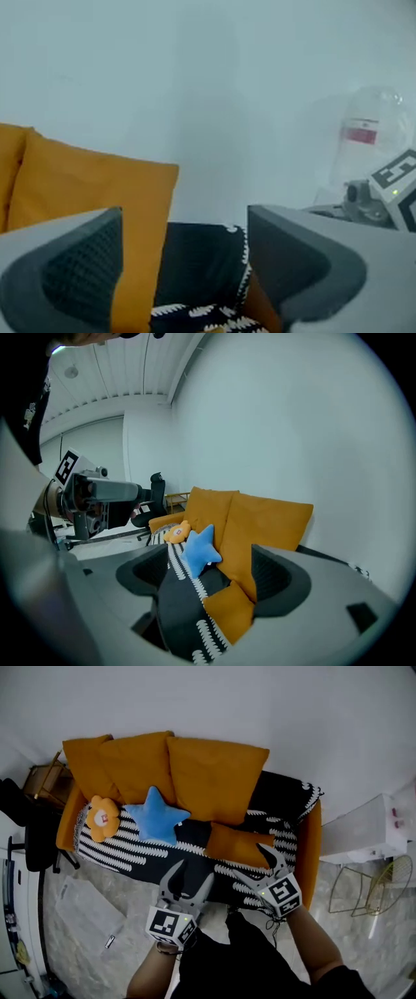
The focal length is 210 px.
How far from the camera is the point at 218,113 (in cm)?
64.0

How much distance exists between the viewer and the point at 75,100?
0.465 meters

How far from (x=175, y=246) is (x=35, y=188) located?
426 millimetres

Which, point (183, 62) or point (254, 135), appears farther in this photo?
point (254, 135)

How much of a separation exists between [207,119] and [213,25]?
302 mm

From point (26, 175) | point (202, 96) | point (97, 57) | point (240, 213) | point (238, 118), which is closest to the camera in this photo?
point (26, 175)

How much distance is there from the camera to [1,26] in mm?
316

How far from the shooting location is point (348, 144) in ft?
2.857

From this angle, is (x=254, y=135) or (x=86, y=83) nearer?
(x=86, y=83)

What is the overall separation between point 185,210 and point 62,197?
376mm

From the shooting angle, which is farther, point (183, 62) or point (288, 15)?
point (288, 15)

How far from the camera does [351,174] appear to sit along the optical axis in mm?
859

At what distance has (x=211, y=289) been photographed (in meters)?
0.690

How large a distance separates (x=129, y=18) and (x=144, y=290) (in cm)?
72.1

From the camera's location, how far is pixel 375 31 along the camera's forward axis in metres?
0.915

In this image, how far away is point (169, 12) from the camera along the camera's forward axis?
0.486m

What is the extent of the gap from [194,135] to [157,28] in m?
0.338

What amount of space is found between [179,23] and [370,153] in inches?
35.20

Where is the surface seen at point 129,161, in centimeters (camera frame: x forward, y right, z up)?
(51.4, -19.7, 0.7)

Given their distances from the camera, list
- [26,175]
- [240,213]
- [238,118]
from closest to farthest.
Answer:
[26,175] < [238,118] < [240,213]

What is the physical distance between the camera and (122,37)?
1.514 ft

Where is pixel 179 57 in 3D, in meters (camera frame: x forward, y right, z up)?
(0.540, -0.079, 0.310)

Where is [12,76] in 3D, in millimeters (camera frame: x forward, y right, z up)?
(376, -509, 200)
